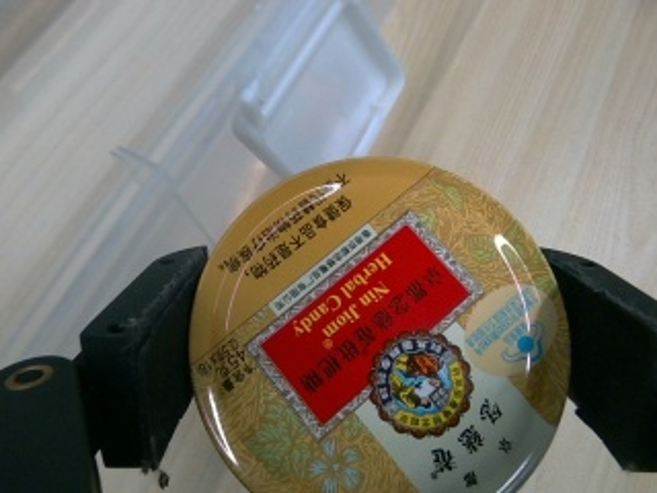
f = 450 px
Question: Next, the distance between the spot at x=15, y=210 and the round candy tin at pixel x=378, y=329. Give it in cm. Reply in plain English.
Answer: It's about 22.6 centimetres.

Question: Is the spot at x=653, y=218 farther from the camera than the round candy tin at pixel x=378, y=329, or is it the other way around? Reply in plain English.
Answer: The spot at x=653, y=218, it's more distant.

Question: How far does the spot at x=600, y=124 lie from the point of view of this shot? Give it in cm. Reply in plain English.
Answer: About 23.6 centimetres.

Question: The spot at x=343, y=52 is how far from the spot at x=173, y=111? Give it in cm. Reply in plain English.
Answer: It's about 11.8 centimetres.

Question: How far back from the lens is the spot at x=343, y=52? Give it in cm. Reply in plain English.
Answer: 16.5 centimetres.

Question: Tell me the distance from the viewpoint to the spot at x=516, y=23. Give it in cm. Reply in plain English.
Answer: The spot at x=516, y=23 sits about 25.6 centimetres away.

Question: I'm trying to figure out if the spot at x=469, y=378 or the spot at x=173, y=111 is closer to the camera. Which? Reply in plain English.
Answer: The spot at x=469, y=378, it seems.

